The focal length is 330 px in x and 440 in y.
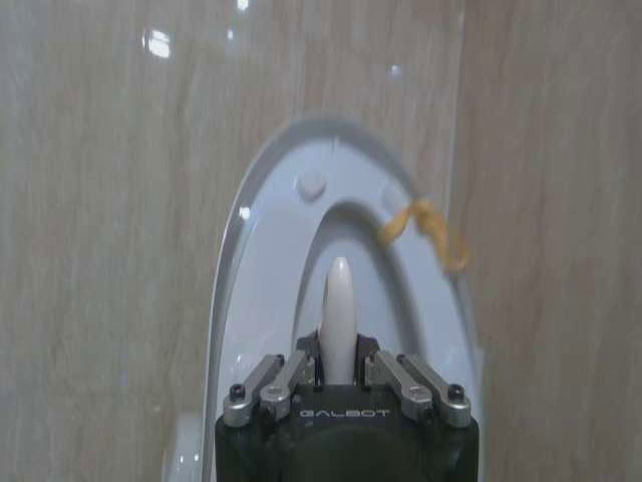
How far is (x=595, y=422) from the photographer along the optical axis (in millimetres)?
571

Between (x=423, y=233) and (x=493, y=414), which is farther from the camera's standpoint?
(x=493, y=414)

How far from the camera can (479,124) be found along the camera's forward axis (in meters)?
0.837

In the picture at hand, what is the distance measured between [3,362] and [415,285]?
66.1 cm

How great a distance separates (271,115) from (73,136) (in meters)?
0.355

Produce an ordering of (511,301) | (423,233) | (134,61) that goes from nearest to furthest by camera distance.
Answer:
1. (423,233)
2. (134,61)
3. (511,301)

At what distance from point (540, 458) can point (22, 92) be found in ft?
3.512

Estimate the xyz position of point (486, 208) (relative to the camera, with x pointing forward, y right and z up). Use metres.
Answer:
(0.806, 0.405, 0.066)

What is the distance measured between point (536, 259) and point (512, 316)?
10.9 cm

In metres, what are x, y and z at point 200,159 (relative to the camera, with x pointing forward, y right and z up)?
(0.642, -0.244, 0.125)

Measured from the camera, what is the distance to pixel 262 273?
1.246 feet

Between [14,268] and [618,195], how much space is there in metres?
1.031

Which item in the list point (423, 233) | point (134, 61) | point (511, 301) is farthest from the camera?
point (511, 301)

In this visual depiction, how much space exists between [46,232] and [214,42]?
39.4 cm

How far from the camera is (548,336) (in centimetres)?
65.2

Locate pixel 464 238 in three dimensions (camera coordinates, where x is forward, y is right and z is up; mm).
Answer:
(859, 375, 11)

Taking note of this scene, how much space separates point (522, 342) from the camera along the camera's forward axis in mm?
700

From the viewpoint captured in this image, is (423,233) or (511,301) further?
(511,301)

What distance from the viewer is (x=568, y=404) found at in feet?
2.007

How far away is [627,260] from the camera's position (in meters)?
0.547

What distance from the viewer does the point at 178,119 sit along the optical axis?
0.624 meters

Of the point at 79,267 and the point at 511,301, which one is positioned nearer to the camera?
the point at 79,267

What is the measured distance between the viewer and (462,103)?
891 millimetres
